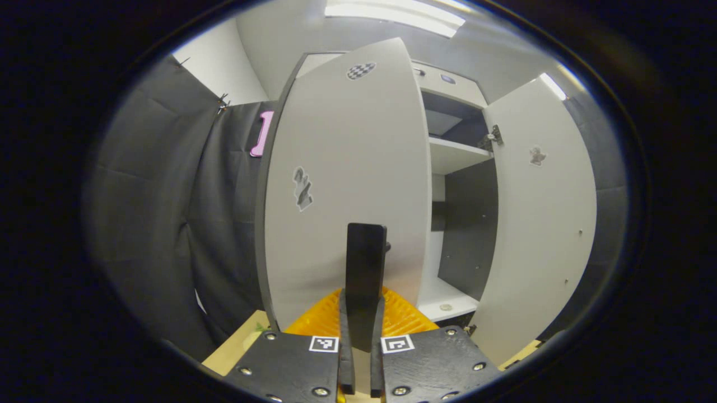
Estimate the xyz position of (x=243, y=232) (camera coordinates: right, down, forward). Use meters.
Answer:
(-0.577, 0.161, 0.764)

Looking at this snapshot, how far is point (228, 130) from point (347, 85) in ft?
3.323

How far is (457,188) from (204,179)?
46.91 inches

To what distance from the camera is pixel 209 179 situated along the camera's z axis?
720 millimetres

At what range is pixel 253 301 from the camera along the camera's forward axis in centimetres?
75.1

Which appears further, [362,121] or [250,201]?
[250,201]

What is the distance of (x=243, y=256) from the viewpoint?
2.472ft

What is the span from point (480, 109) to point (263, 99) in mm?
2296

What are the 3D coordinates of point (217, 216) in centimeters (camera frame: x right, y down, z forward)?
(-73.1, 7.3, 72.1)

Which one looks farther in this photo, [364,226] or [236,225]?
[236,225]

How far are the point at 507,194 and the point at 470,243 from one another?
21.4 cm

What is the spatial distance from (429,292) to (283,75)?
2.775m

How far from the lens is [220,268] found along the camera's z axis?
27.58 inches

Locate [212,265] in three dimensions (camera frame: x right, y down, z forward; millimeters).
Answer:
(-796, 383, 682)

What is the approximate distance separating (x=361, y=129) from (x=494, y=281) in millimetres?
470

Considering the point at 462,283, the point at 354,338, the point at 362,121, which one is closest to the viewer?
the point at 354,338

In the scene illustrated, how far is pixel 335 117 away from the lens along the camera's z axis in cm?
18.8

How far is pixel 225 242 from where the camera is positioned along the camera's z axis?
726 mm

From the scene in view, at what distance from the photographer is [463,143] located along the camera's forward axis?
475mm

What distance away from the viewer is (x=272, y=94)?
1783mm

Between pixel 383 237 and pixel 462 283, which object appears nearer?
pixel 383 237

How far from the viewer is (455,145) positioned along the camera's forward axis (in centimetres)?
34.0

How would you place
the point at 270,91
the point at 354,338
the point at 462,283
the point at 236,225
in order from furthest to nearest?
the point at 270,91 > the point at 236,225 > the point at 462,283 > the point at 354,338
